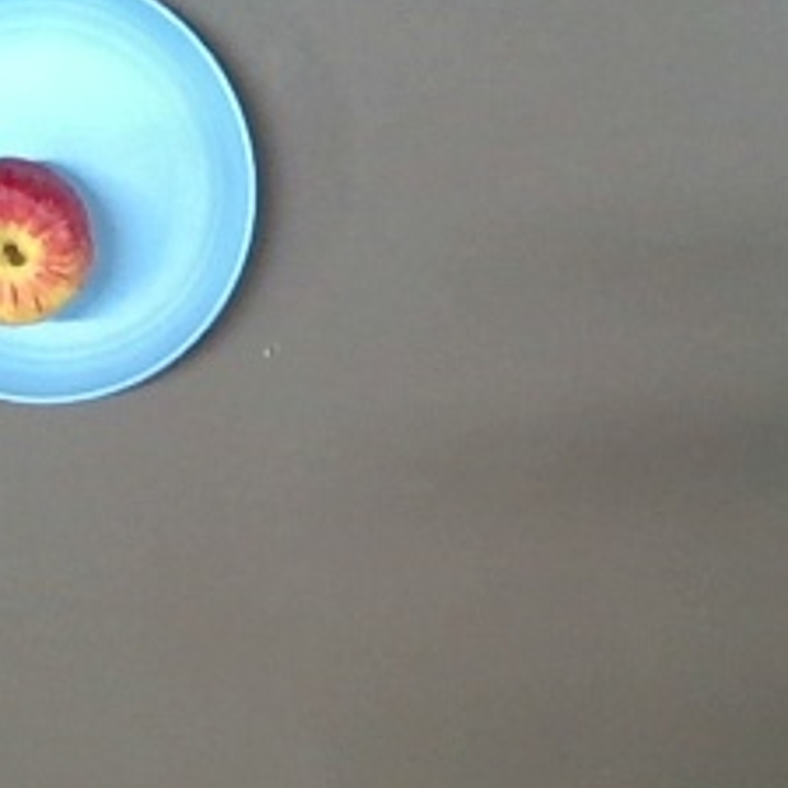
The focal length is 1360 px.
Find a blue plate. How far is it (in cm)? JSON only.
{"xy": [40, 61], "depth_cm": 61.5}
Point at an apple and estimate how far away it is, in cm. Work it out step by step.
Location: (8, 222)
Edges: (8, 159), (8, 323)
Span in pixels = 323 − 159 = 164 px
True span ≈ 7.0 cm
Depth = focal length × true span / span in pixels = 1360 × 7.0 / 164 = 58.0 cm
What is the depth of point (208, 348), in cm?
65.0
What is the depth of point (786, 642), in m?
0.685
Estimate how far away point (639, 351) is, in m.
0.653
